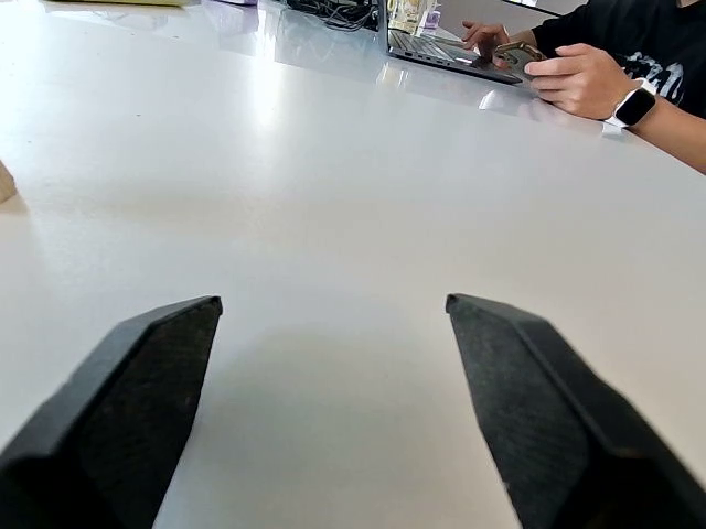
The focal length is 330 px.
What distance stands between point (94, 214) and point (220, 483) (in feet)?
0.422

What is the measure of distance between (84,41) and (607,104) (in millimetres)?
654

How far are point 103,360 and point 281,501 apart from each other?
5.8 cm

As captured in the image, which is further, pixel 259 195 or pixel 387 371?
pixel 259 195

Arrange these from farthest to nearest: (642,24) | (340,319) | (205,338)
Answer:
1. (642,24)
2. (340,319)
3. (205,338)

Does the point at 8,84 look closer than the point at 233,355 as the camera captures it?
No

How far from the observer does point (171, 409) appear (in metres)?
0.075

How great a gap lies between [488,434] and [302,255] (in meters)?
0.108

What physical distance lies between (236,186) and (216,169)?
0.020 metres

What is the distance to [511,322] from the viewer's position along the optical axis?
70 millimetres

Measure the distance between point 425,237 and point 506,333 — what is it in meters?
0.125

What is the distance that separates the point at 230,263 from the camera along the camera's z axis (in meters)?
0.144

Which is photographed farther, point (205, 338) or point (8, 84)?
point (8, 84)

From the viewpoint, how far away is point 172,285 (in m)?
0.130

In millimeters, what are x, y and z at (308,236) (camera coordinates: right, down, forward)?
(-20, -24, 169)

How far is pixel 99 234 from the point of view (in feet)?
0.461

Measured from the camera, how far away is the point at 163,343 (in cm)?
7.3

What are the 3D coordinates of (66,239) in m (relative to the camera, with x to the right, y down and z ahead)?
(-0.113, -0.018, 0.135)

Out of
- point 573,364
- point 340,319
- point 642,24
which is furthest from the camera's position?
point 642,24

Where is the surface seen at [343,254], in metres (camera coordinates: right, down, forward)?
(-0.002, -0.015, 0.165)

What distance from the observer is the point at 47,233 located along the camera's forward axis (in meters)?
0.135

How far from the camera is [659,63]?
0.617m

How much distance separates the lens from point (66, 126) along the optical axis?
0.626 feet
